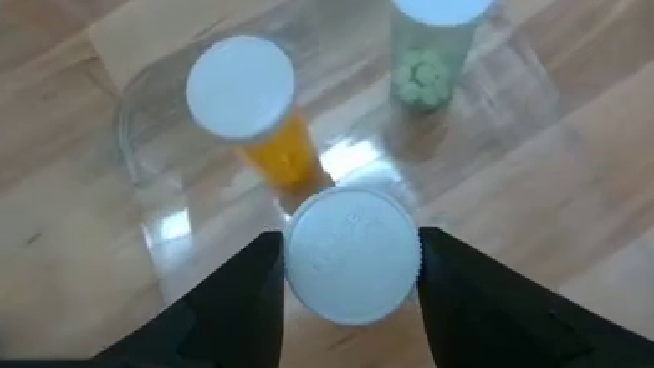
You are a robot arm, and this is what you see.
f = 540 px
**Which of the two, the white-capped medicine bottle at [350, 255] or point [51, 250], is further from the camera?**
point [51, 250]

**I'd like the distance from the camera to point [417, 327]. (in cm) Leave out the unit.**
17.7

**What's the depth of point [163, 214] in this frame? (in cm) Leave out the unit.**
19.0

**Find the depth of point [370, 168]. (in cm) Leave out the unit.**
18.8

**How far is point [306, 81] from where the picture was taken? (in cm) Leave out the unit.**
19.6

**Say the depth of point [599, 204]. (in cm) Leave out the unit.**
17.9

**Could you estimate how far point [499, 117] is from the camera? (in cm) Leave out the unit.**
18.8

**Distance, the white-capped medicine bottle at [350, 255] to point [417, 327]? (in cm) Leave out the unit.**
9.0

